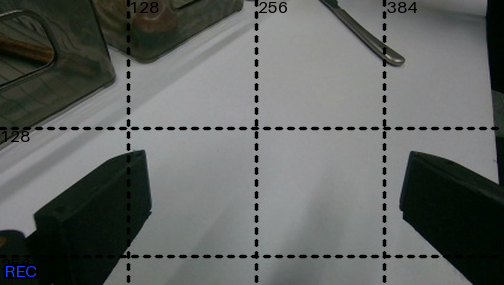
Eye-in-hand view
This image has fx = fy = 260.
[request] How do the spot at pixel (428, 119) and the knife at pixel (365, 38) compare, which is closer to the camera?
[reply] the spot at pixel (428, 119)
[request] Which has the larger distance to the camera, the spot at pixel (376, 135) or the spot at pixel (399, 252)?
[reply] the spot at pixel (376, 135)
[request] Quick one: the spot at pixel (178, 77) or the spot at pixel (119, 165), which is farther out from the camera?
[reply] the spot at pixel (178, 77)
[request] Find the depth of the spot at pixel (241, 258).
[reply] 12.4 centimetres
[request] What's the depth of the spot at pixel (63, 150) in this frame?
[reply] 15.0 centimetres
